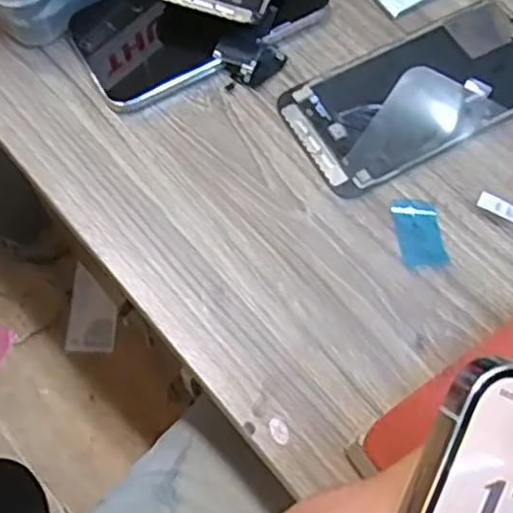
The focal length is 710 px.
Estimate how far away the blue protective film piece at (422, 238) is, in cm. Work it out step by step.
Endpoints: (408, 199), (424, 268)
Physical size ≈ 3.6 cm
Size in the image = √((424 - 408)² + (268 - 199)²) = 71 px
Depth = focal length × physical size / size in the image = 710 × 3.6 / 71 = 36.0 cm
